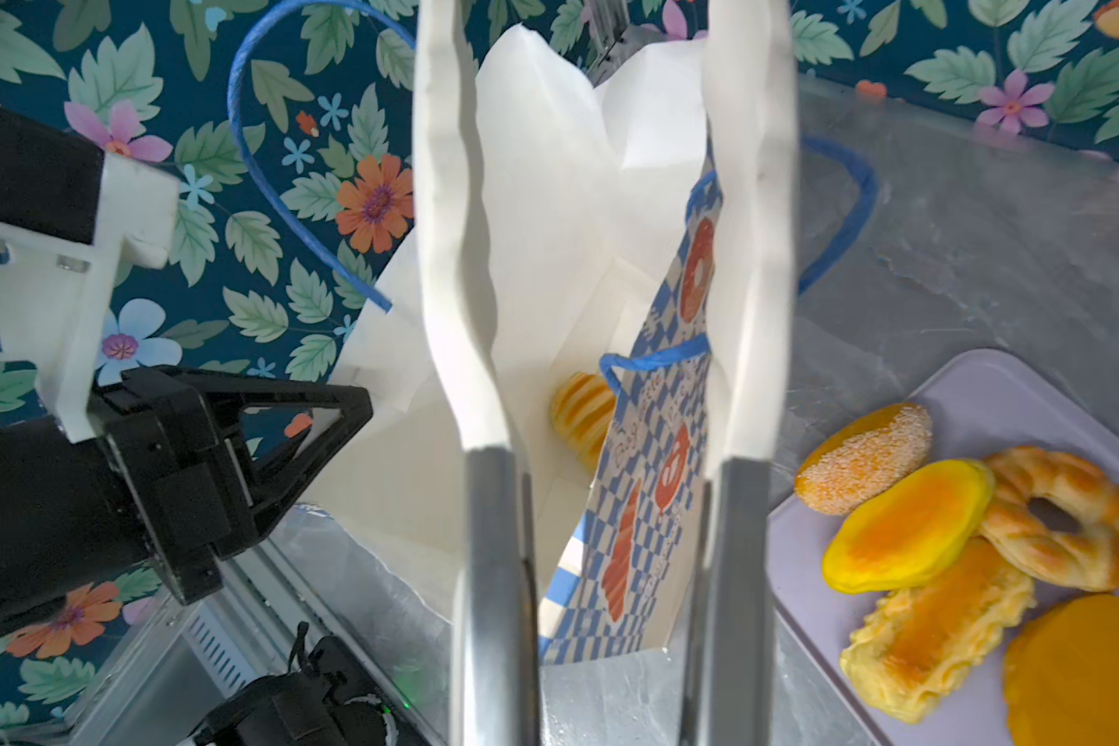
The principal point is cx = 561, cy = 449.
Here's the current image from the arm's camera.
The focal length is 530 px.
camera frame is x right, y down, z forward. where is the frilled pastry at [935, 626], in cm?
[22.3, 11.6, 35.5]
